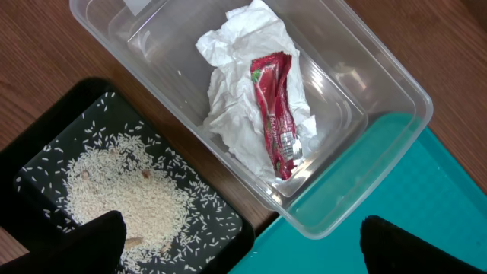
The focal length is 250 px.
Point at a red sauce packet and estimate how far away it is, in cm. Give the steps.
Pixel: (269, 68)
Edges: (270, 55), (278, 172)
Size in pixels = √((278 - 270)² + (172 - 55)²) = 117 px
Physical size ≈ 12.9 cm
Depth = focal length × physical size / size in pixels = 250 × 12.9 / 117 = 27.6 cm
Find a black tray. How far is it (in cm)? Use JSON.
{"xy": [93, 102], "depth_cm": 30.2}
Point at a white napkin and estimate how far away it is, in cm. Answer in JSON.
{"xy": [251, 37], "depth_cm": 28.9}
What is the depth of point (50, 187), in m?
0.30
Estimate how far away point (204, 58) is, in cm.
31.7
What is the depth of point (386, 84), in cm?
26.5
